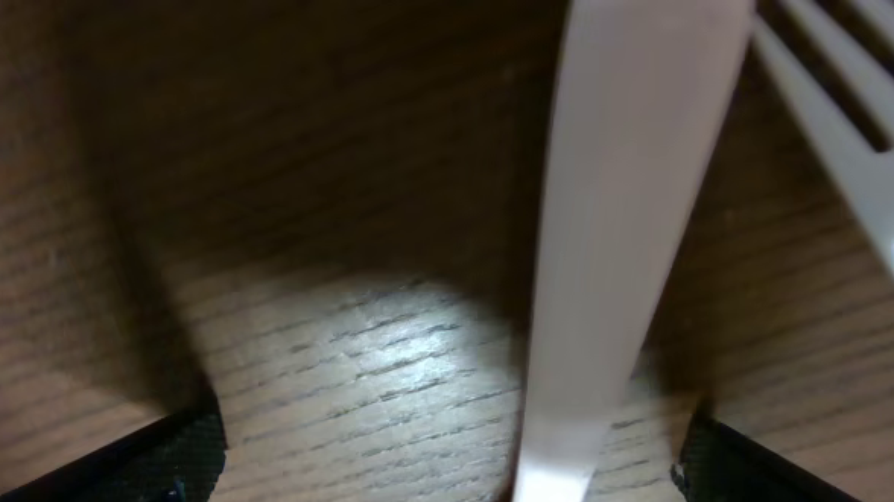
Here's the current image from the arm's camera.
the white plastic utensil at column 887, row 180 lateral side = right
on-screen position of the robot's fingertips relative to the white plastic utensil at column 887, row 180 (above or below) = below
